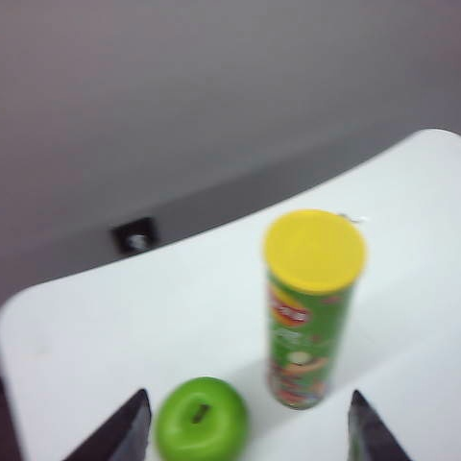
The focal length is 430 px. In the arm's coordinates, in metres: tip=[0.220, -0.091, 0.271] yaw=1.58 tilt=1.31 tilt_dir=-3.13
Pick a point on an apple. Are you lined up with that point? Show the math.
Apple: at (203, 445)
Spot straight below the gripper: below the picture
Offset right in the picture ≈ -0.065 m
Offset up in the picture ≈ 0.090 m
Picture right, in the arm's axes = (cos(yaw), sin(yaw)) = (cos(1.58), sin(1.58)) = (-0.009, 1.000)
Picture up, in the arm's axes = (-sin(yaw), cos(yaw)) = (-1.000, -0.009)
Move = offset right × picture right + offset up × picture up = -0.065 × (-0.009, 1.000) + 0.090 × (-1.000, -0.009) = (-0.089, -0.066) m
New position = tip + move = (0.220, -0.091) + (-0.089, -0.066) = (0.131, -0.157) m
Length of the move = √((-0.089)² + (-0.066)²) = 0.111 m
Lined up (within 0.02 m)? 0.111 ≥ 0.02, so no
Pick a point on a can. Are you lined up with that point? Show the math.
Can: at (306, 318)
Spot straight below the gripper: below the picture
Offset right in the picture ≈ 0.016 m
Offset up in the picture ≈ 0.124 m
Picture right, in the arm's axes = (cos(yaw), sin(yaw)) = (cos(1.58), sin(1.58)) = (-0.009, 1.000)
Picture up, in the arm's axes = (-sin(yaw), cos(yaw)) = (-1.000, -0.009)
Move = offset right × picture right + offset up × picture up = 0.016 × (-0.009, 1.000) + 0.124 × (-1.000, -0.009) = (-0.124, 0.015) m
New position = tip + move = (0.220, -0.091) + (-0.124, 0.015) = (0.096, -0.076) m
Length of the move = √((-0.124)² + 0.015²) = 0.125 m
Lined up (within 0.02 m)? 0.125 ≥ 0.02, so no
